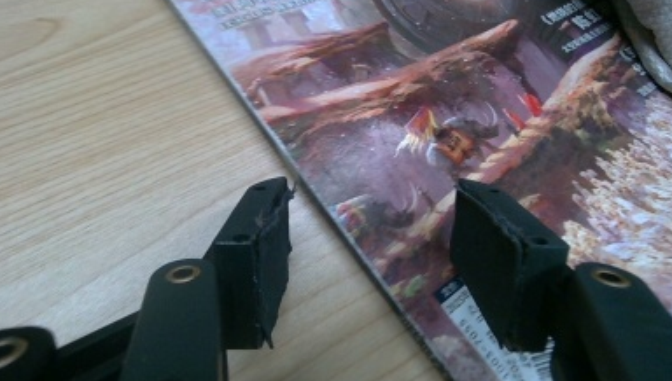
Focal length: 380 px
Seen from the camera, of the spot at pixel (181, 222) and the spot at pixel (630, 84) the further one is the spot at pixel (630, 84).
Seen from the camera, of the spot at pixel (387, 83) and the spot at pixel (501, 331) the further one is the spot at pixel (387, 83).
The estimated depth of the spot at pixel (310, 261) from the camera is 11 cm.
